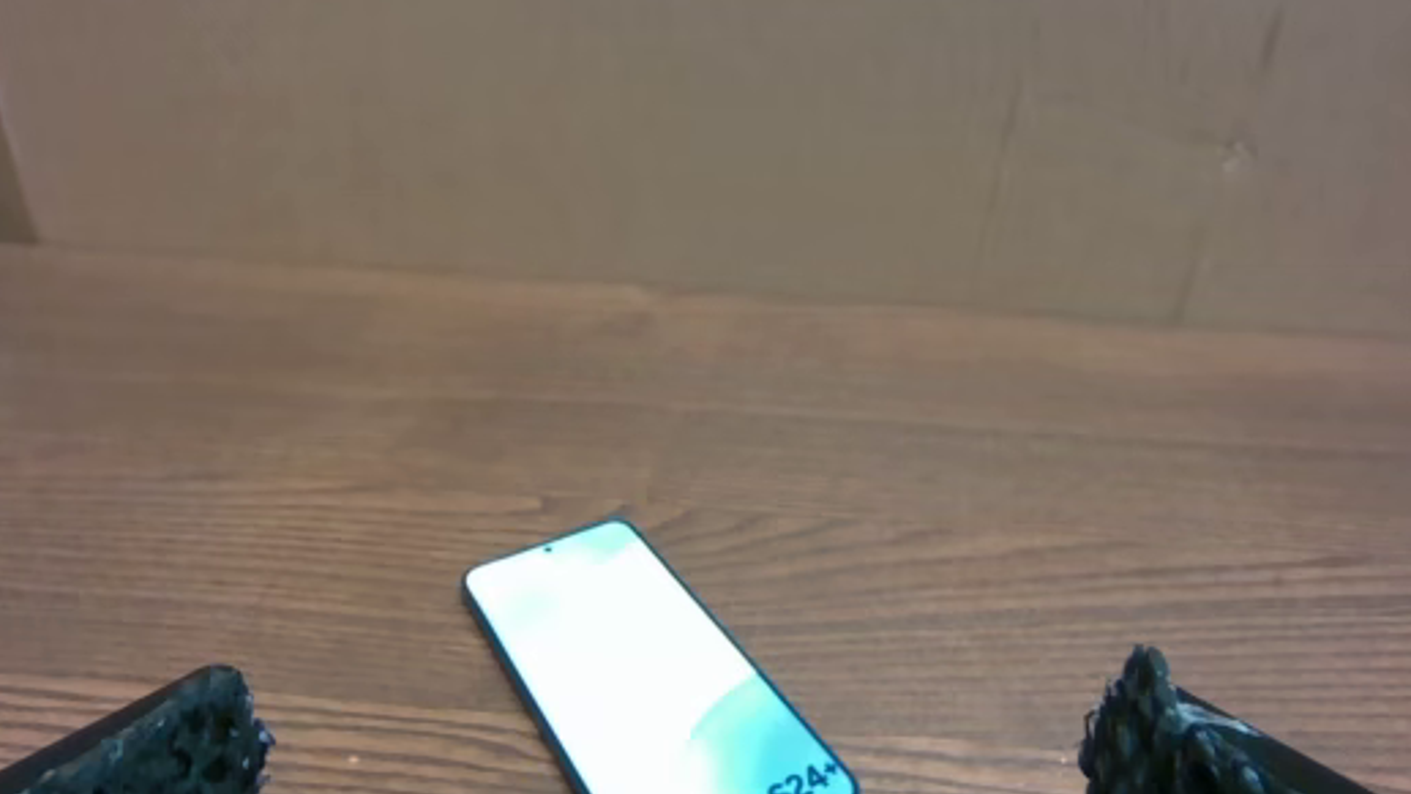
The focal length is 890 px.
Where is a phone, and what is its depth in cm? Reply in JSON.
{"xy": [710, 781], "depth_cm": 27.1}
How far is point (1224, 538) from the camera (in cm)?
40.5
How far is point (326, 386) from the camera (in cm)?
48.6
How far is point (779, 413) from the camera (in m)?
0.483
